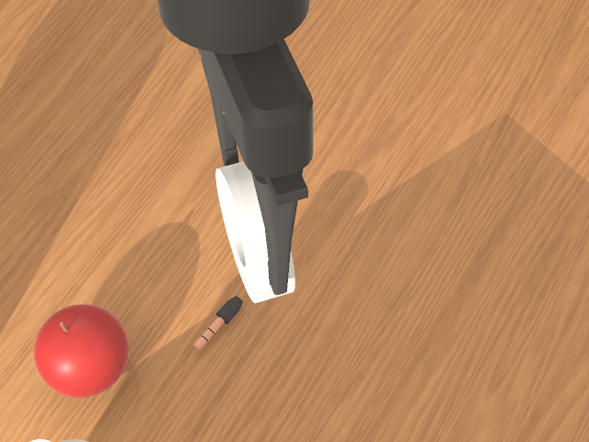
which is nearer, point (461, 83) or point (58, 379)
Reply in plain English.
The nearer one is point (58, 379).
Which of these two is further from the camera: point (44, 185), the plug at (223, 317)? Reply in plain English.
Point (44, 185).
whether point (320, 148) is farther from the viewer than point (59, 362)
yes
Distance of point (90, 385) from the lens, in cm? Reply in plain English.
Its depth is about 70.4 centimeters.
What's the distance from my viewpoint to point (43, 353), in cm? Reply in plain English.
Around 70.2 centimeters.
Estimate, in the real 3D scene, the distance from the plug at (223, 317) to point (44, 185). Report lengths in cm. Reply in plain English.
Estimated: 22.9 centimeters.
